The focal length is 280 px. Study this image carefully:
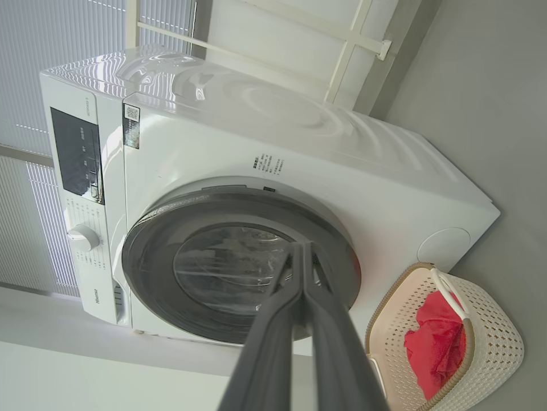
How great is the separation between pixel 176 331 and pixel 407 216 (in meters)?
0.584

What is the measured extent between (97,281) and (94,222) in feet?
0.553

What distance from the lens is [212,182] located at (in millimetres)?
496

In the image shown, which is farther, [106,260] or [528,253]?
[106,260]

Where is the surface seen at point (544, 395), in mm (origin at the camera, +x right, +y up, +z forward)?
(432, -301, 376)

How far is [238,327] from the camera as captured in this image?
65.4cm

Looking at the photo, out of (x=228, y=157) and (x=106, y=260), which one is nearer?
(x=228, y=157)

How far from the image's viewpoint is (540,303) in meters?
0.434

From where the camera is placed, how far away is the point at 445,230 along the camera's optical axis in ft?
1.634

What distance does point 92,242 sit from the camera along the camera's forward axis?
1.940 ft

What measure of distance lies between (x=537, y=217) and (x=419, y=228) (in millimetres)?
233

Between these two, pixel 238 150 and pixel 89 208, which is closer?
pixel 238 150

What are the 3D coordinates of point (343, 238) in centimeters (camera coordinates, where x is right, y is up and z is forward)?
(12.3, -5.8, 48.2)

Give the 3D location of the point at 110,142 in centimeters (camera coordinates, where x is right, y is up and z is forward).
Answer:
(-25.9, 9.9, 47.1)

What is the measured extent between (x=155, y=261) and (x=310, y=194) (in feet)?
1.017

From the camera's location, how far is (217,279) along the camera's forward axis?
0.595 meters

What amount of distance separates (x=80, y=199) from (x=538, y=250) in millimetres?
859

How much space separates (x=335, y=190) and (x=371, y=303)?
11.34 inches

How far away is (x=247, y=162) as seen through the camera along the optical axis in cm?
47.7

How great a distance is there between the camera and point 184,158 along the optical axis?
481 millimetres

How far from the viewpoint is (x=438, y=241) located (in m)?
0.508
